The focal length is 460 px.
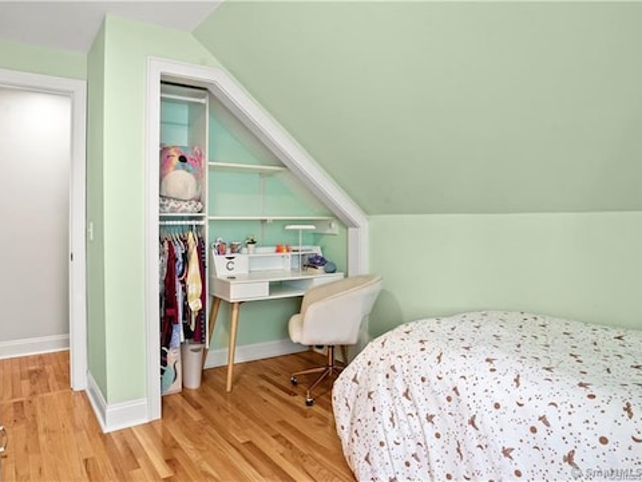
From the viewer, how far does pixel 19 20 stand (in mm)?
2421

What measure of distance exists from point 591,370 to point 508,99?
1054 mm

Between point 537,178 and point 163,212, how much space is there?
2159 millimetres

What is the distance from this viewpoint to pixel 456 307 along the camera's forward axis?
111 inches

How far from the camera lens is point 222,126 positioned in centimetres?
354

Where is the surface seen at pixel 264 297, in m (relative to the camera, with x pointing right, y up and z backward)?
(-0.40, -0.39, -3.12)

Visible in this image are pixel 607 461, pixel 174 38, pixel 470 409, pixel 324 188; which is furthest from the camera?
pixel 324 188

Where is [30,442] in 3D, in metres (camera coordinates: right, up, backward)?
(-1.53, -1.06, -2.27)

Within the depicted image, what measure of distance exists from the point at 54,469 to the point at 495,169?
8.30 ft

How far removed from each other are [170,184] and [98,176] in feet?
1.51

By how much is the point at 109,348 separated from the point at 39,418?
0.64 m

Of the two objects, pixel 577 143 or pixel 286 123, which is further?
pixel 286 123

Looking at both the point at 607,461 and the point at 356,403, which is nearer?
the point at 607,461

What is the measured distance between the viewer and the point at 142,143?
2.57 meters

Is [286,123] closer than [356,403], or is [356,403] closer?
[356,403]

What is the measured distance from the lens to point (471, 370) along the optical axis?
1758 mm

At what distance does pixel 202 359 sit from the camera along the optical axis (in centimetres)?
317

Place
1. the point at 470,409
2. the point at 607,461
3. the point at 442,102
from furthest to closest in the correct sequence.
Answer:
the point at 442,102 > the point at 470,409 > the point at 607,461

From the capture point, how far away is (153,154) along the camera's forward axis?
8.51 feet

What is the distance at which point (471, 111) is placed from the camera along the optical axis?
2054mm

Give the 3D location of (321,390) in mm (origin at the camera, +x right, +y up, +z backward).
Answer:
(-2, -1019, -3122)

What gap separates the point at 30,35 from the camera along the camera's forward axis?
2.62m

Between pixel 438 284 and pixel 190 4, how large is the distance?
216cm
